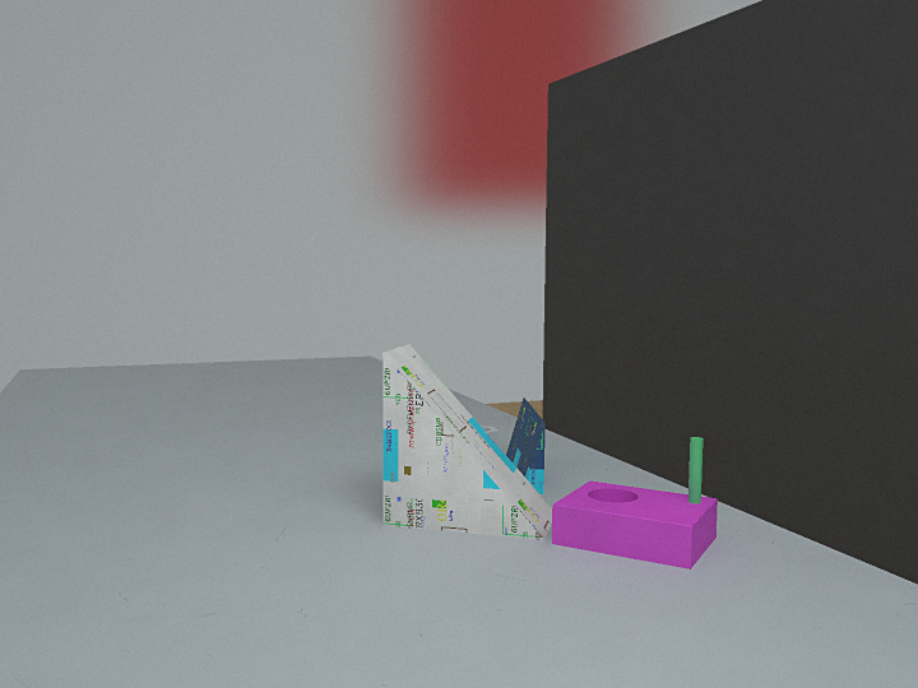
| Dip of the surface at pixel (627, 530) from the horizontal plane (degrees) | 90 |
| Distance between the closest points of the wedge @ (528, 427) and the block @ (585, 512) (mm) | 59 |
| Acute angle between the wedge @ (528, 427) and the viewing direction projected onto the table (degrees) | 4 |
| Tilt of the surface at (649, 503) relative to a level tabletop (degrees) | 0 |
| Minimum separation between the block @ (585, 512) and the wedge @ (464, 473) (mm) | 7 |
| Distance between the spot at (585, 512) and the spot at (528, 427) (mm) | 173 |
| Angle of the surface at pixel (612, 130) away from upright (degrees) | 0 |
